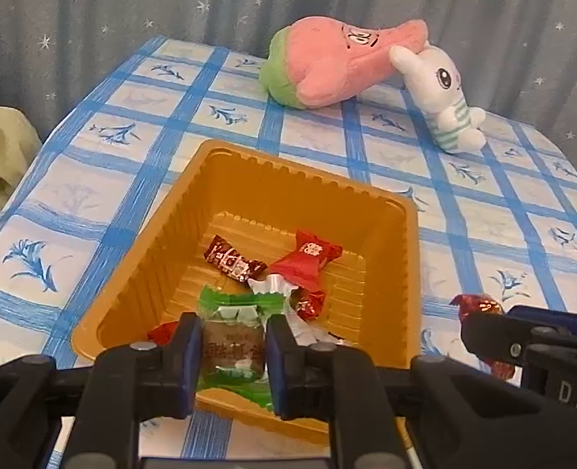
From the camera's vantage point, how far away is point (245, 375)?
0.140 m

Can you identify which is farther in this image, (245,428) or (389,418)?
(245,428)

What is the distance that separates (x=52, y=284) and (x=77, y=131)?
0.243 meters

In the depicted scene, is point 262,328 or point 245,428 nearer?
point 262,328

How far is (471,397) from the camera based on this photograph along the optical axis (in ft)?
0.282

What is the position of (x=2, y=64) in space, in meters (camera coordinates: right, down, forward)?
(-0.651, -0.387, 0.947)

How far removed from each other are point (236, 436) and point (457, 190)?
46.0 centimetres

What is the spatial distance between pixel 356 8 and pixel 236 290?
2.221 ft

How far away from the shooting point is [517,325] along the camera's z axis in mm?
182

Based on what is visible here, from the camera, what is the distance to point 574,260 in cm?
57.4

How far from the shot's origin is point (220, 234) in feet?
1.529

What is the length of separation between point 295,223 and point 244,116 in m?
0.239

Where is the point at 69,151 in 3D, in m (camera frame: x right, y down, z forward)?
(-0.242, -0.091, 0.506)

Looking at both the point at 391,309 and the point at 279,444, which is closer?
the point at 279,444

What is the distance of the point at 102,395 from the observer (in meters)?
0.078

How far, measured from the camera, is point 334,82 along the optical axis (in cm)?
64.1

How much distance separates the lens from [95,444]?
0.064m

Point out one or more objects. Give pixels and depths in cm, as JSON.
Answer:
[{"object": "green-wrapped candy", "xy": [234, 349], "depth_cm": 14.1}]
